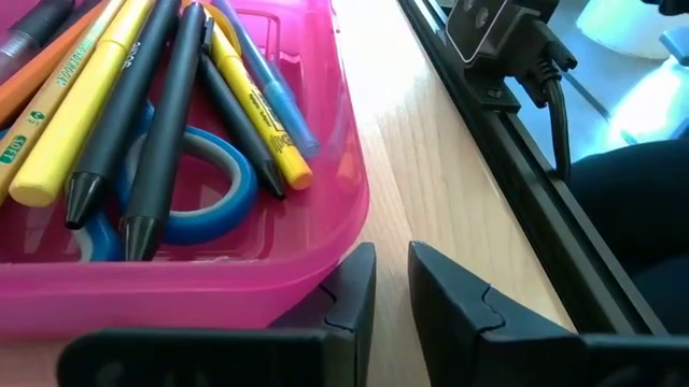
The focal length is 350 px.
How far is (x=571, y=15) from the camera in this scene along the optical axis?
2.698 m

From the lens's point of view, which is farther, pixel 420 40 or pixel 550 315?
pixel 420 40

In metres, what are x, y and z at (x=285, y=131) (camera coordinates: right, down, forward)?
(-0.023, -0.024, 0.130)

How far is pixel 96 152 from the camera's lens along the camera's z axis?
0.318 feet

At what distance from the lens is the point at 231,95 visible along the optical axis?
0.449 feet

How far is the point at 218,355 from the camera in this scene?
0.036m

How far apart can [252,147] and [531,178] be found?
0.117 meters

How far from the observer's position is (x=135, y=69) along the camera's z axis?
0.404ft

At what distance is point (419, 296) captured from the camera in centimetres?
8.8

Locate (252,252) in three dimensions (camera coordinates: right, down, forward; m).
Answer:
(-0.031, 0.018, 0.112)

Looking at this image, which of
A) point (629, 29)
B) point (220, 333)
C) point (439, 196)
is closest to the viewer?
point (220, 333)

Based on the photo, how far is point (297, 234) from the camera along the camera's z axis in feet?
0.386

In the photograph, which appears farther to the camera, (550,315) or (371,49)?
(371,49)

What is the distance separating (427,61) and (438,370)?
18.7 centimetres

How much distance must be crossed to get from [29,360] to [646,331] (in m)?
0.177

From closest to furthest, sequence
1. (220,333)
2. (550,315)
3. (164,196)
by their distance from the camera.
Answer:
(220,333) < (164,196) < (550,315)

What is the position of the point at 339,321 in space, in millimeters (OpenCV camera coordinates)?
(-1, 22, 60)

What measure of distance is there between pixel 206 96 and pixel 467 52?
13.5 cm

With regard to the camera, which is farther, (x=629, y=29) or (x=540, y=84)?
(x=629, y=29)

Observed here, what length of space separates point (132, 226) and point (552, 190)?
0.156m

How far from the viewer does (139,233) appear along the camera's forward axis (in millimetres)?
88

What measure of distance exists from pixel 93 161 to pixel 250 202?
0.143 feet

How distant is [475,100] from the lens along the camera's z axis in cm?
17.9
